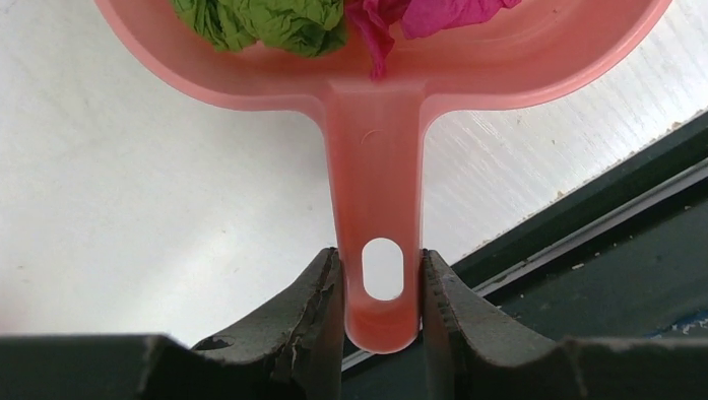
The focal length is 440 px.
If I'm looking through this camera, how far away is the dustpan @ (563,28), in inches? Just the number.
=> 4.6
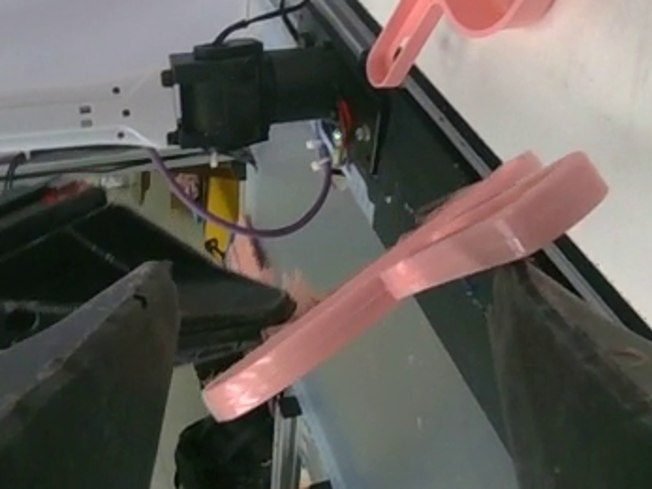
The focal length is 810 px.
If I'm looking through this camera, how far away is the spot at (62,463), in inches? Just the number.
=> 3.4
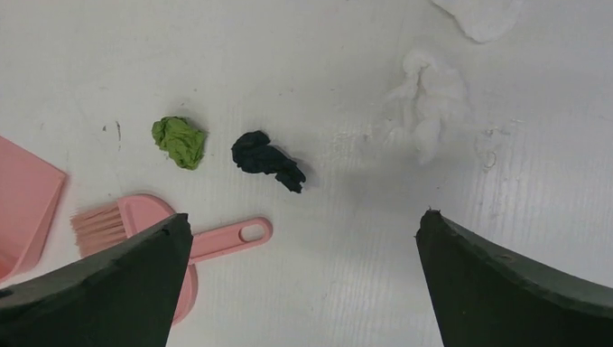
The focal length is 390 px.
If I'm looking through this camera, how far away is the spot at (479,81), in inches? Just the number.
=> 10.0
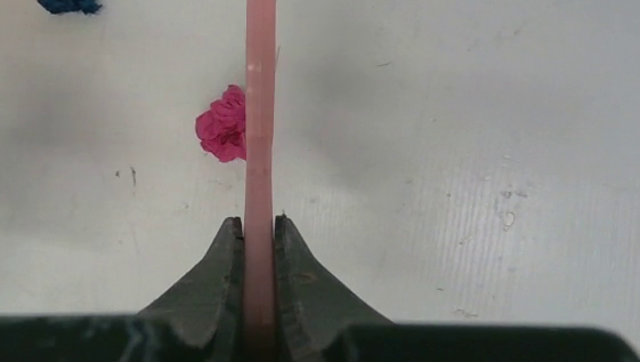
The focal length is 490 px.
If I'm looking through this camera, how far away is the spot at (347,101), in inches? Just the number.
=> 15.3
